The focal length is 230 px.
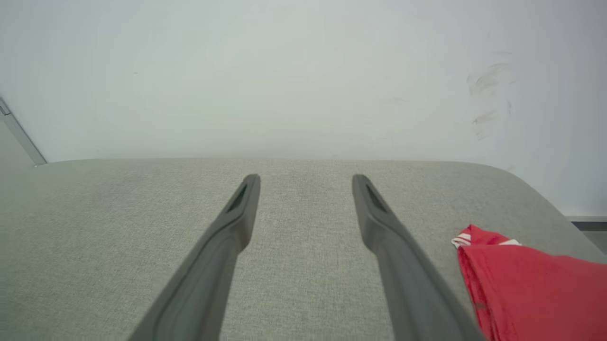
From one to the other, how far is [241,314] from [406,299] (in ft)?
0.652

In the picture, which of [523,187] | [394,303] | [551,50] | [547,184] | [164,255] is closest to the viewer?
[394,303]

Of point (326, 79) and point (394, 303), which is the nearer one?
point (394, 303)

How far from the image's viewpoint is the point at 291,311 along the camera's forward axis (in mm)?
210

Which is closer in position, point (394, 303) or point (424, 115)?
point (394, 303)

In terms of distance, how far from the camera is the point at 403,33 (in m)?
0.475

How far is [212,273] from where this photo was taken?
0.211ft

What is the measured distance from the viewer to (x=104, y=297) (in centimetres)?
22.9

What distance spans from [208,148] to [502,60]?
29.65 inches

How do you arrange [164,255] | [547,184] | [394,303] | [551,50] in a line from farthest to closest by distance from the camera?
[547,184] > [551,50] > [164,255] > [394,303]

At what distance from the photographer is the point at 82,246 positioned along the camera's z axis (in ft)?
0.944

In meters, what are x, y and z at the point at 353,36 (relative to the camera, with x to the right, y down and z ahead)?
(0.110, -0.281, 0.489)

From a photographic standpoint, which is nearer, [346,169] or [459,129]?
[346,169]

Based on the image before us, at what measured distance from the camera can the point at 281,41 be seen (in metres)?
0.511

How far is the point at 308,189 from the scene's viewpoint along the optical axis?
36.4 cm

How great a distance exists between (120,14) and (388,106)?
26.37 inches

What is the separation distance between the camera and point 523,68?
1.559 ft

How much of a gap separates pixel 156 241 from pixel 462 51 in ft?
2.142

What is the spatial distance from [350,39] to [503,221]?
1.413 ft

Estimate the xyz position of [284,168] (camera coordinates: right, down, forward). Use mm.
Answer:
(-32, 2, 432)

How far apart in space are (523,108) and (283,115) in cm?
57.1

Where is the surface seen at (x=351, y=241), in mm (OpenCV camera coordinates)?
(58, 87, 272)

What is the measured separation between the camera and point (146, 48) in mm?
553
